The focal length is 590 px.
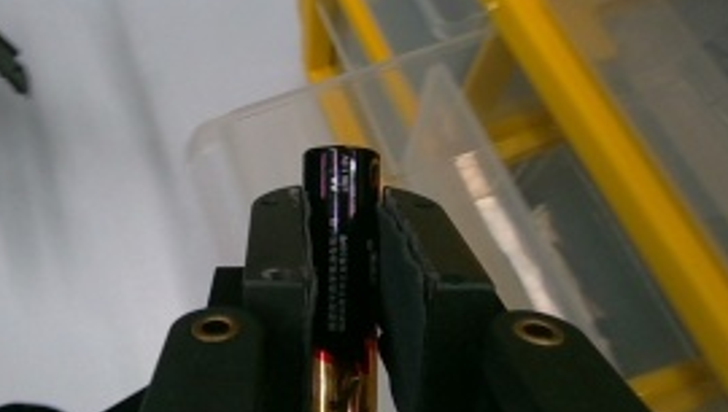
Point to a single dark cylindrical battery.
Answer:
[346,273]

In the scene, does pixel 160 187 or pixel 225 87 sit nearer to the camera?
pixel 160 187

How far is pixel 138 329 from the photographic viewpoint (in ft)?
1.063

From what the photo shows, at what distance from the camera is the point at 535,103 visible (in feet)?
0.795

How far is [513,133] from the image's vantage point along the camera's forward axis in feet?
0.841

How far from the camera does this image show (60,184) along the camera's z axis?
0.353 m

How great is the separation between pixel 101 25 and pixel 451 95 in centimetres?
33.0

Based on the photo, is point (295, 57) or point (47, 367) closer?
point (47, 367)

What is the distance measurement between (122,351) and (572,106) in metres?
0.271

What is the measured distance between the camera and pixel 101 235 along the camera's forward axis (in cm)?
34.3

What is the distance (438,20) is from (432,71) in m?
0.020

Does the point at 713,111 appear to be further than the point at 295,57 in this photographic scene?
No

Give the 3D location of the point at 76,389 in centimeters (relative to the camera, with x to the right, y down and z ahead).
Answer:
(-15.8, 10.2, 30.7)

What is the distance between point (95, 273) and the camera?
1.094ft

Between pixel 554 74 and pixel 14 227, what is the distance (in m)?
0.324

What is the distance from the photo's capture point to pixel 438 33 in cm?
18.9

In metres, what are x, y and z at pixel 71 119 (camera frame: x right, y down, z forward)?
(-0.197, -0.058, 0.371)

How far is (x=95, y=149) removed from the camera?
14.38 inches
